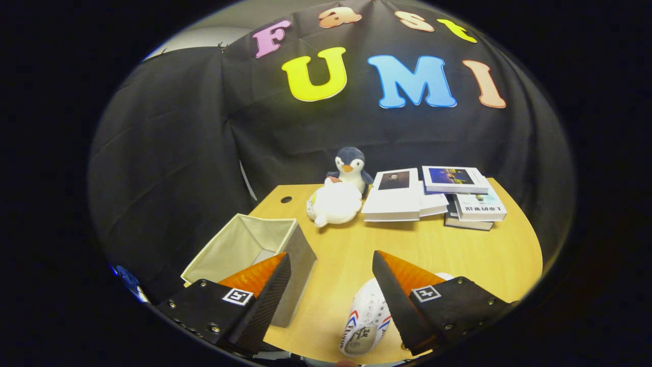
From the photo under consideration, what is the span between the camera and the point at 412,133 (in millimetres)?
602

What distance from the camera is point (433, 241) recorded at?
1.209ft

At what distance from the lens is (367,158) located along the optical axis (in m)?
0.742

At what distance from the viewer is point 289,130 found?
79.3 centimetres

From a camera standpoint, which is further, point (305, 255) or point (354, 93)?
point (354, 93)

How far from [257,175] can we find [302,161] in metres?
0.371

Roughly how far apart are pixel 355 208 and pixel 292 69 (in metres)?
0.789

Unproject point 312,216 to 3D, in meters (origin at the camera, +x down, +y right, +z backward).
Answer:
(0.100, -0.059, -0.533)

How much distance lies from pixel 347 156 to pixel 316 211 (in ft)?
0.759

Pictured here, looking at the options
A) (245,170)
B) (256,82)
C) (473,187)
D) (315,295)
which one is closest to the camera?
(315,295)

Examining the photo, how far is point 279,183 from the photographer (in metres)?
1.009

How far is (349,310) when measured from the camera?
259 mm

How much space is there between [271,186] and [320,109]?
63.8 centimetres

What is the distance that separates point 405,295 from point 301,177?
35.26 inches

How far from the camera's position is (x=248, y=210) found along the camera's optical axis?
3.651ft

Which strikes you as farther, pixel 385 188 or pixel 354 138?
pixel 354 138

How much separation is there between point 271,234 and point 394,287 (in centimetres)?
36.0

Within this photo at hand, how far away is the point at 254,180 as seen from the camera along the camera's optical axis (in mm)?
1065

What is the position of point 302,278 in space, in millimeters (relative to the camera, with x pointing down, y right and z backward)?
(237, -65, -339)

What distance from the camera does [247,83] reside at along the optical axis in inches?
26.89

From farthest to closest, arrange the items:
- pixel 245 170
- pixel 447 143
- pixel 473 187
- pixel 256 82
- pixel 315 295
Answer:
1. pixel 245 170
2. pixel 256 82
3. pixel 447 143
4. pixel 473 187
5. pixel 315 295

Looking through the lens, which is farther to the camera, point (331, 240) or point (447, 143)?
point (447, 143)

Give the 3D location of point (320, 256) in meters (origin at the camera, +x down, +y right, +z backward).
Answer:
(0.208, -0.028, -0.421)
